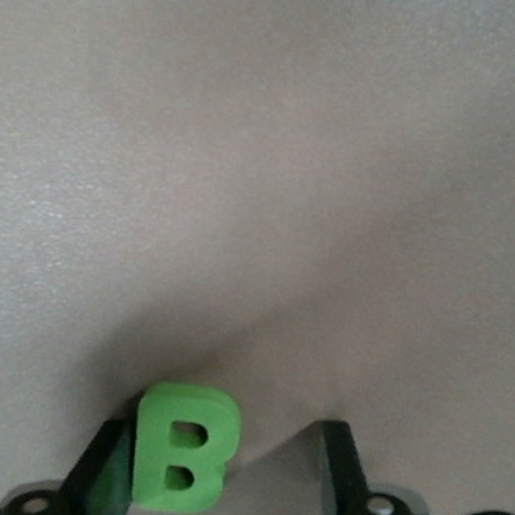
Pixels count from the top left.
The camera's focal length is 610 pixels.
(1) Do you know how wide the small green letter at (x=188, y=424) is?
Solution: roughly 0.9 in
